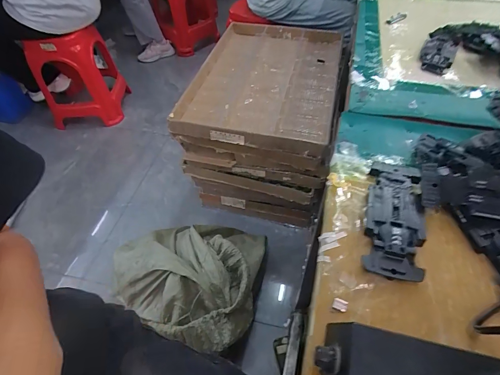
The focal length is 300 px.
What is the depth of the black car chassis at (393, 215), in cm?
27.4
